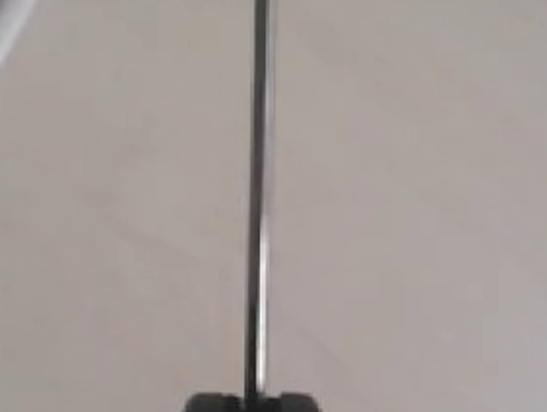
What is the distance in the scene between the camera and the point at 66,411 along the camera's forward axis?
0.835ft

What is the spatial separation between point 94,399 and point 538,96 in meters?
0.150

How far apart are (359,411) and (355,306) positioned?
3.0 cm

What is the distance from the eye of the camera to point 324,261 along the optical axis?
0.266 meters

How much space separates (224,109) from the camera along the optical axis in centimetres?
25.8

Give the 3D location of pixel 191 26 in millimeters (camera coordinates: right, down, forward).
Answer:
(-22, -48, 254)

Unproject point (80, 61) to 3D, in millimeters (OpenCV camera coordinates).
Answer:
(-51, -38, 249)

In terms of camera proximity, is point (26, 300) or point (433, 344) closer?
point (26, 300)

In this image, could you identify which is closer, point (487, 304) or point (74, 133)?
point (74, 133)

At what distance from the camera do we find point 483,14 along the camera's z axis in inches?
10.66

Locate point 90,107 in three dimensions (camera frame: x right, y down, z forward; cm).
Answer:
(-4.8, -2.6, 25.1)

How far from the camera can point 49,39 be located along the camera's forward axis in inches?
9.74

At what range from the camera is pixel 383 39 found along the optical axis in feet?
0.870

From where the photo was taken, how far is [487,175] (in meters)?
0.274

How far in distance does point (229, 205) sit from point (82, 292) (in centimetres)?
4.6

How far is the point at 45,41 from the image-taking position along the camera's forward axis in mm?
247

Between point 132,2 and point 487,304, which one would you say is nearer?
point 132,2

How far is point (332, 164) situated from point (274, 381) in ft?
0.205

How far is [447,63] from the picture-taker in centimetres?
26.9

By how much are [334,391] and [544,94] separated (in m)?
0.103

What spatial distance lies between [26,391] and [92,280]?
34 millimetres
